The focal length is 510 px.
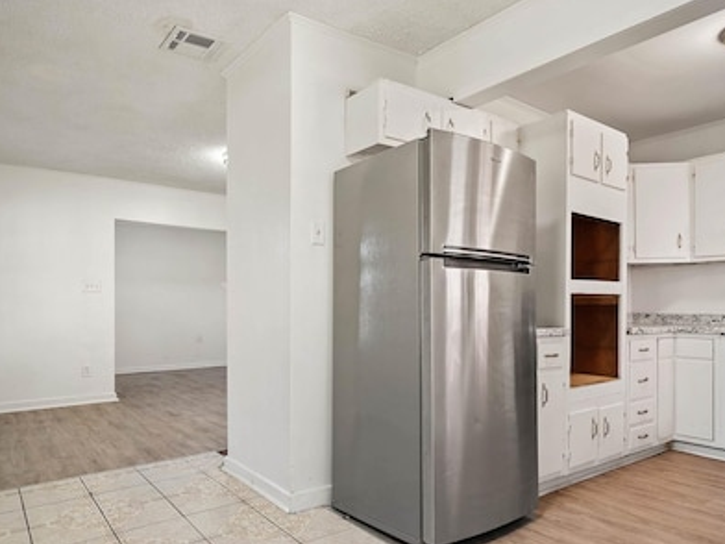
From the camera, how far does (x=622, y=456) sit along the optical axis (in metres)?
3.30

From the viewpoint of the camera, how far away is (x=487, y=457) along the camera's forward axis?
2.23 metres

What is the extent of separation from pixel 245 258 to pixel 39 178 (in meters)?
3.86

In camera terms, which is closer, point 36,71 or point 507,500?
point 507,500

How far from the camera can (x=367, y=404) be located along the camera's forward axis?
7.95ft

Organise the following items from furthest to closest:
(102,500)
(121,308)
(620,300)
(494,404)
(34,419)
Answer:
(121,308), (34,419), (620,300), (102,500), (494,404)

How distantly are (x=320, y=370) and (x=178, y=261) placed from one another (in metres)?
6.57

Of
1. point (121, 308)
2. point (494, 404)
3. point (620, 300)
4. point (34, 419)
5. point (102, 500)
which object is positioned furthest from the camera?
point (121, 308)

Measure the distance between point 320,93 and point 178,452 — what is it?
104 inches

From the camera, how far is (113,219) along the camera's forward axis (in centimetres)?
608

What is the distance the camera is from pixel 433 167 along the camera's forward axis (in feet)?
7.25

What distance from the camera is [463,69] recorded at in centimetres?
299

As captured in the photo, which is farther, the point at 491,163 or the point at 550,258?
the point at 550,258

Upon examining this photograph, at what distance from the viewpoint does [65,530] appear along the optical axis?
2.34 m

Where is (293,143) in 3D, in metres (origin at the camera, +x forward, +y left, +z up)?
(2.73, 0.36, 0.65)

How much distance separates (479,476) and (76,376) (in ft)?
16.6

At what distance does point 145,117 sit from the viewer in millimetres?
4269

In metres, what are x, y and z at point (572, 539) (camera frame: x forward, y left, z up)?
(2.25, -0.96, -1.23)

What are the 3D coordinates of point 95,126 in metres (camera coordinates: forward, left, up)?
(4.47, 2.24, 1.20)

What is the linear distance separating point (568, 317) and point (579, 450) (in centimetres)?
80

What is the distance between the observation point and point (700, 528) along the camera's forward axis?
236cm

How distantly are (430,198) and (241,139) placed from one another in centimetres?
153

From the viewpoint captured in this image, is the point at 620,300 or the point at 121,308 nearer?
the point at 620,300
